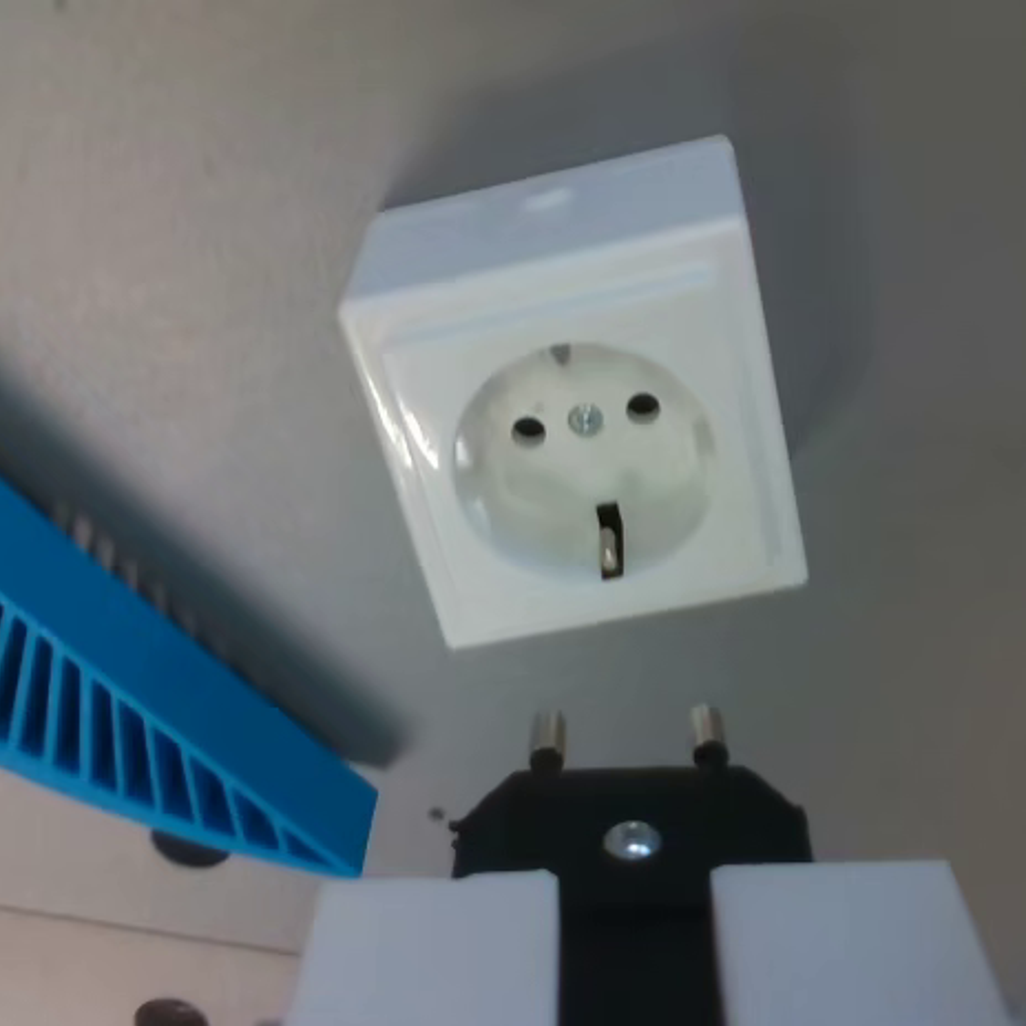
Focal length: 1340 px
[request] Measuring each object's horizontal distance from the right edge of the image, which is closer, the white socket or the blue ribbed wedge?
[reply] The white socket.
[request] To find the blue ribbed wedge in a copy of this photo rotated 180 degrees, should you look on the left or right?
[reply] Right.
